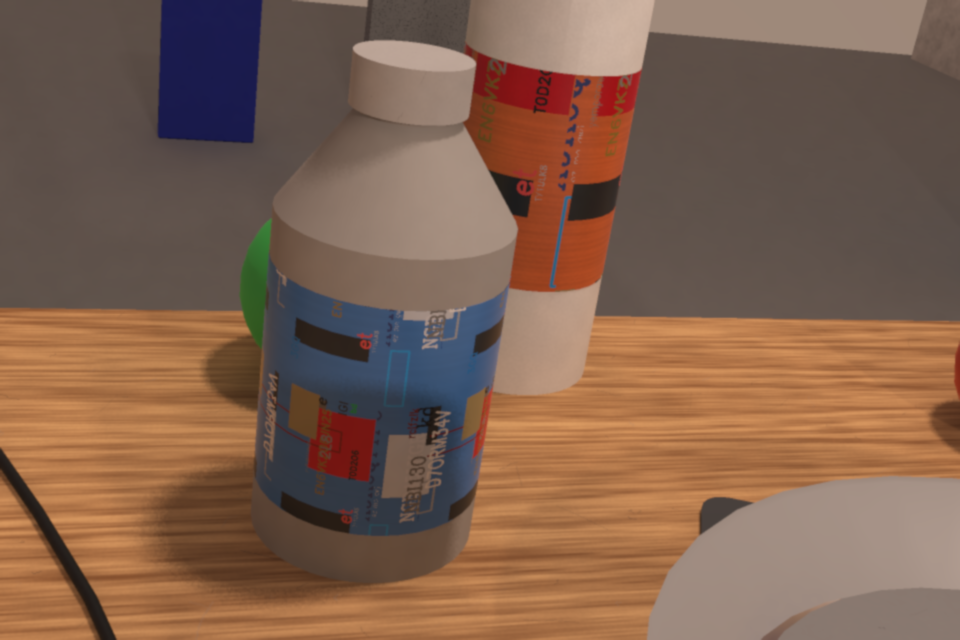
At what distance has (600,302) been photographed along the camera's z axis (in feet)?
7.38

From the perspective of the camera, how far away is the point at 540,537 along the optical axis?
1.159 feet

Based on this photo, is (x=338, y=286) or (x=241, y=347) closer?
(x=338, y=286)

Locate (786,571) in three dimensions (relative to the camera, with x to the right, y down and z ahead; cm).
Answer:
(8.0, 6.6, 32.0)

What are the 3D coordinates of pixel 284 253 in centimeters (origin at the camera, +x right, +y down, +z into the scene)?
(-4.8, -1.6, 29.8)

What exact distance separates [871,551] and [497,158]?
0.550ft

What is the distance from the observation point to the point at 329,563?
12.62 inches

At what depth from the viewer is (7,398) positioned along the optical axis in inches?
15.08

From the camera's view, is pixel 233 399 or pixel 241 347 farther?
pixel 241 347

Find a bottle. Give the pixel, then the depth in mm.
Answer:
(382, 328), 292 mm

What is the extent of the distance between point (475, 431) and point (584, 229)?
0.12 metres

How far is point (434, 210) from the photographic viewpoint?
0.29 m

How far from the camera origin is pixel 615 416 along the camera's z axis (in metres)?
0.43

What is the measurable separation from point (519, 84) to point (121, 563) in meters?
0.19

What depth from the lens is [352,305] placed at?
0.953ft

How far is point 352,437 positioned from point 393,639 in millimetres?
51

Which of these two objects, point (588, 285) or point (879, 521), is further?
point (588, 285)

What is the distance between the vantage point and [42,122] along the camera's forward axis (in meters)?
2.77
